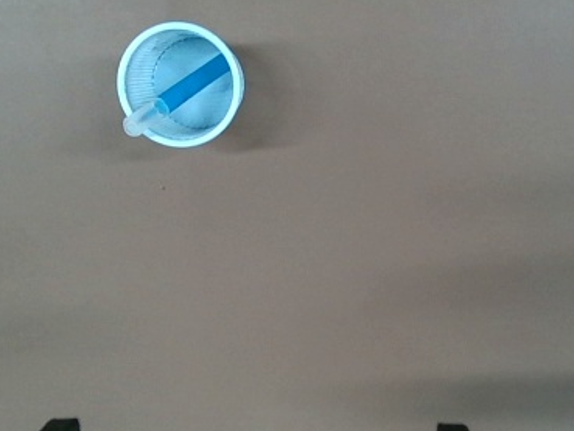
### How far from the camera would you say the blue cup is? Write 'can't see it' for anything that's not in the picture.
The camera is 44.9 centimeters from the blue cup.

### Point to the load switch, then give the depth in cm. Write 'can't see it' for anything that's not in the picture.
can't see it

